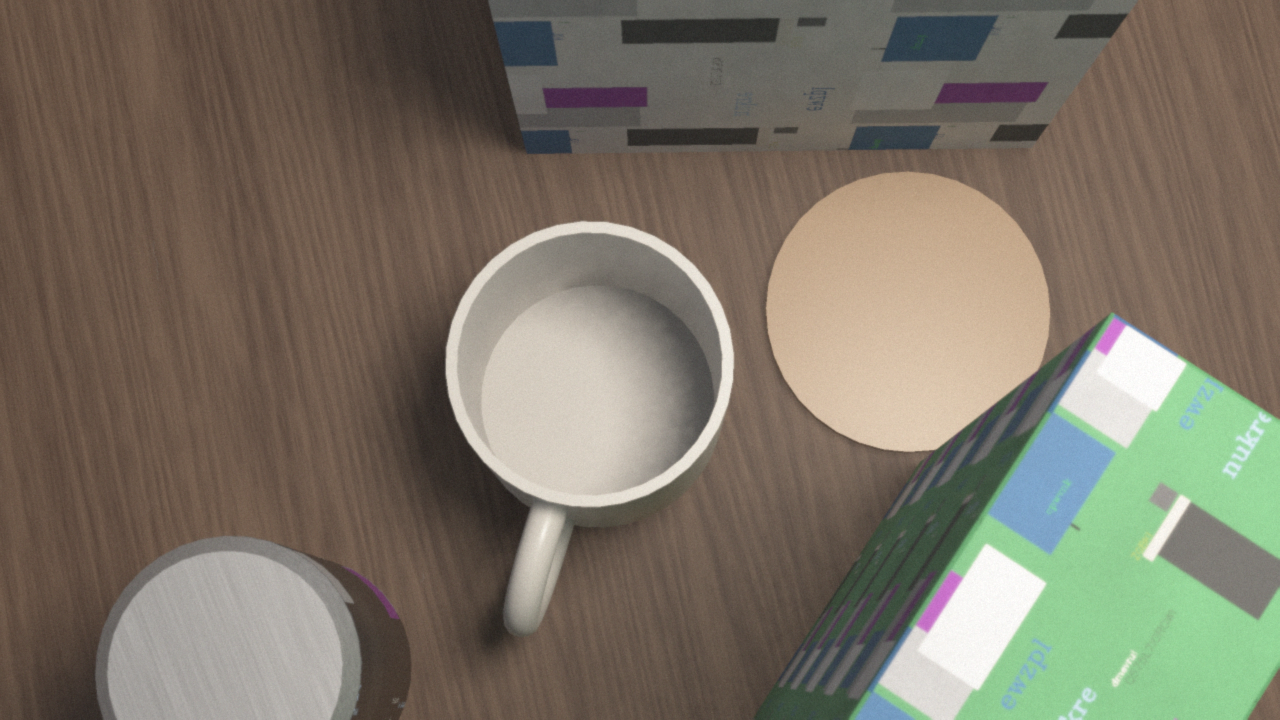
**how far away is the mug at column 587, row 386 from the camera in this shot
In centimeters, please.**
~66.7 cm

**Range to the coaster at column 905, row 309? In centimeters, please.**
~67.0 cm

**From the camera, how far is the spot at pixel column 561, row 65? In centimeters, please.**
~58.1 cm

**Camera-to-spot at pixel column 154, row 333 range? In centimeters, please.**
~67.4 cm

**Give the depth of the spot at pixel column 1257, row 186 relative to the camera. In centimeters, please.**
~67.8 cm

